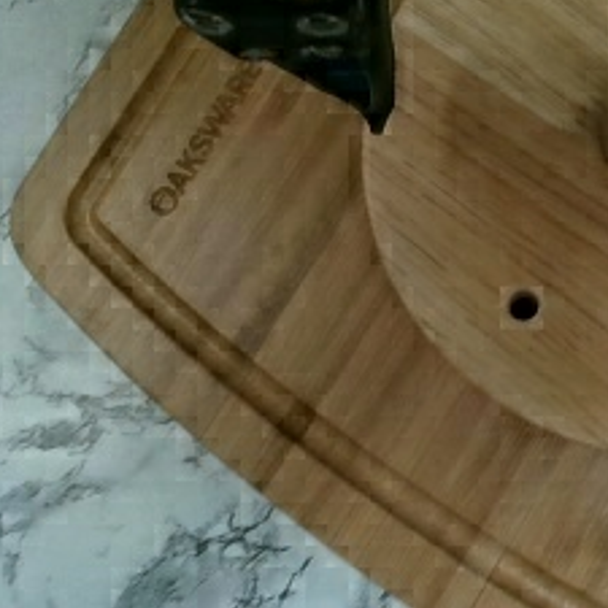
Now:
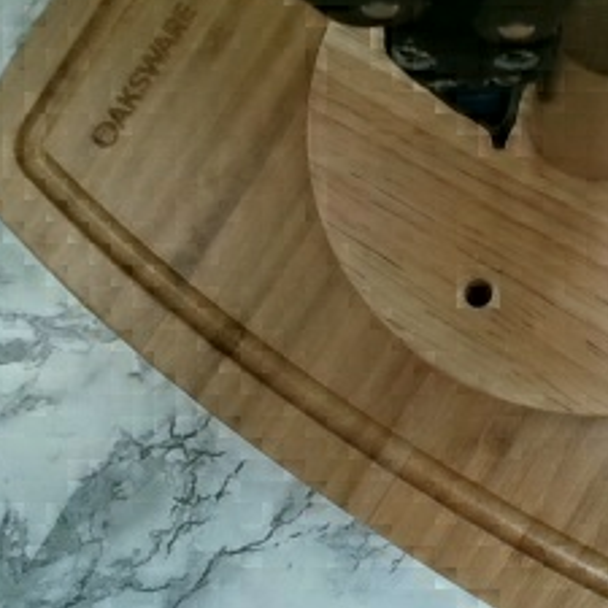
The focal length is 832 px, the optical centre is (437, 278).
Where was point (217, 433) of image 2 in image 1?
[281, 525]
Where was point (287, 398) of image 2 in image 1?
[362, 491]
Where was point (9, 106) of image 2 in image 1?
[59, 171]
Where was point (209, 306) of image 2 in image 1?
[275, 387]
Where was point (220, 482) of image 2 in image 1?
[284, 581]
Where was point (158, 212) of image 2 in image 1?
[220, 282]
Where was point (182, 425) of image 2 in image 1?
[242, 516]
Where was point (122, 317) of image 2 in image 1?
[182, 401]
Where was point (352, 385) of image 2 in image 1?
[435, 475]
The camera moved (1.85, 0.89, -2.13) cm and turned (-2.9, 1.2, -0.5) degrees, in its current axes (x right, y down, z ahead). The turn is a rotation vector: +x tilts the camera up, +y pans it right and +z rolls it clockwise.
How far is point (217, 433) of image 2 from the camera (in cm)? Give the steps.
Match in image 1: (281, 525)
Lens distortion: small
Without the rotation = (281, 525) rotated by (2.9, -1.2, 0.5) degrees = (263, 479)
Parallax in x = 263 - 217 = 46 px
Pixels from centre = 263 - 437 = -174 px
Depth = (focal length · move right - pixels from centre · move ahead) / parallax = (832 · 1.85 - (-174) · (-2.13)) / 46 = (1539.2 - 370.62) / 46 = 1168.58 / 46 = 25.4 cm
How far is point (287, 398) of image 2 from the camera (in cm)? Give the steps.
Match in image 1: (362, 491)
Lens distortion: small
Without the rotation = (362, 491) rotated by (2.9, -1.2, 0.5) degrees = (344, 446)
Parallax in x = 344 - 287 = 57 px
Pixels from centre = 344 - 437 = -93 px
Depth = (focal length · move right - pixels from centre · move ahead) / parallax = (832 · 1.85 - (-93) · (-2.13)) / 57 = (1539.2 - 198.09) / 57 = 1341.11 / 57 = 23.5 cm
